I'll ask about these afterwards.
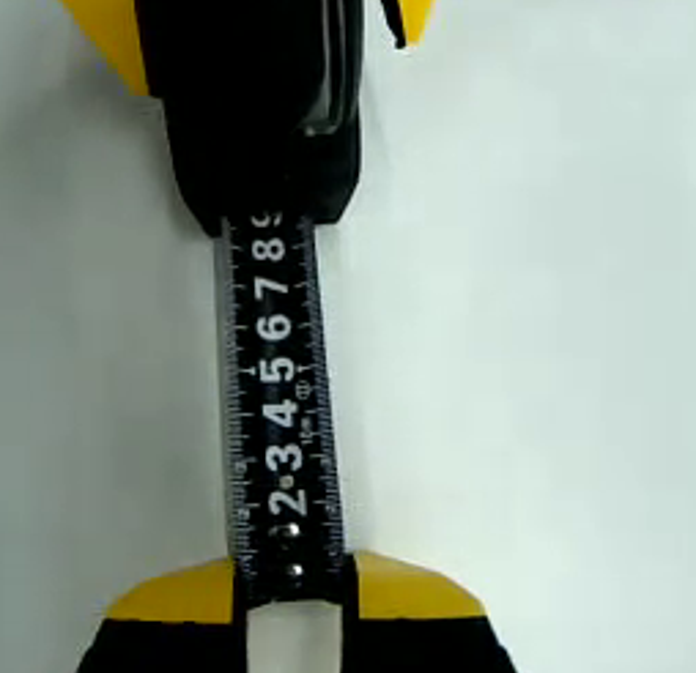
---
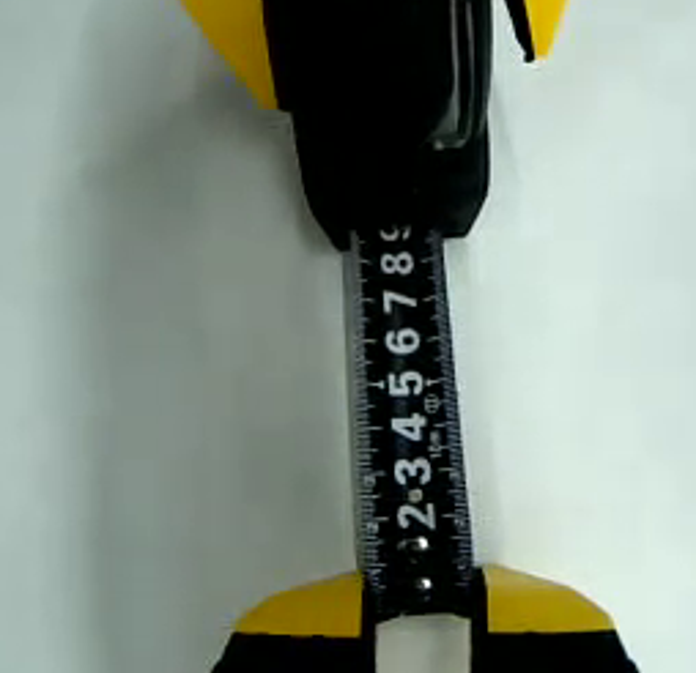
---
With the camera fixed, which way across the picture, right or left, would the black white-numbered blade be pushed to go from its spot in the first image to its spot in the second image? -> right
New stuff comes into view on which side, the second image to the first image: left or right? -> right
